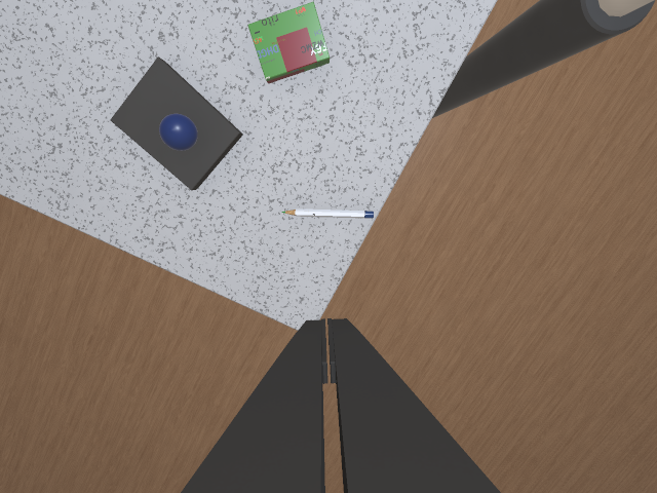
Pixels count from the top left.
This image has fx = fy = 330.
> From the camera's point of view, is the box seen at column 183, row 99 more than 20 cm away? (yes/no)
Yes
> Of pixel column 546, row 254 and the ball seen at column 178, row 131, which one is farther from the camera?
Pixel column 546, row 254
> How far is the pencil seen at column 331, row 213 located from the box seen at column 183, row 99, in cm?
22.0 cm
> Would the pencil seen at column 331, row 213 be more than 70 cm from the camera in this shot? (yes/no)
No
